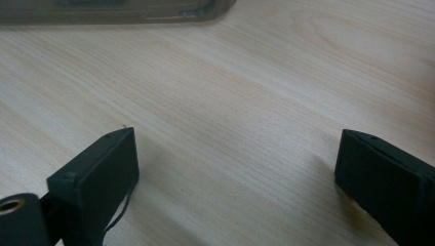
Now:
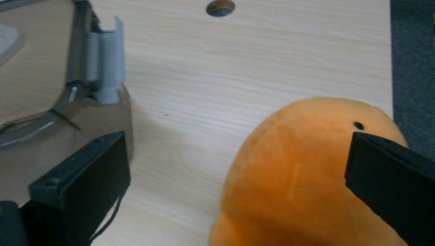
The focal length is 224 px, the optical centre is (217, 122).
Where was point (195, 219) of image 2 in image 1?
[349, 115]
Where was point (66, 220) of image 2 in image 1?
on the gripper
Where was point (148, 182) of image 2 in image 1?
[257, 46]
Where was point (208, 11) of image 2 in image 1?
out of view
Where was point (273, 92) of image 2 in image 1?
out of view
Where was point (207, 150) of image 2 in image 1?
[361, 26]
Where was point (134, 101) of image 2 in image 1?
out of view
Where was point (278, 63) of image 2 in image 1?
out of view
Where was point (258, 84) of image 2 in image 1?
out of view
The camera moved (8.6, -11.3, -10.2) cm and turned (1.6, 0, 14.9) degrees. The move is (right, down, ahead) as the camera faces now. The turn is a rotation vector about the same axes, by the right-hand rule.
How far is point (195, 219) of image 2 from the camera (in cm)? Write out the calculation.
Match in image 1: (349, 115)
Lens distortion: small
Without the rotation = (349, 115) rotated by (-1.6, 0, -14.9) degrees = (343, 88)
Shift in x = 343 − 195 = 148 px
Pixels from centre = 343 − 217 = 126 px
Depth = (focal length × move right − pixels from centre × move ahead) / shift = (224 × 8.6 − 126 × (-10.2)) / 148 = (1926.4 − (-1285.2)) / 148 = 3211.6 / 148 = 21.7 cm
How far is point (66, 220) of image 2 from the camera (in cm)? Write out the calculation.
Match in image 1: it moves with the camera, so can't triangulate
Depth by eye ≈ 5.5 cm
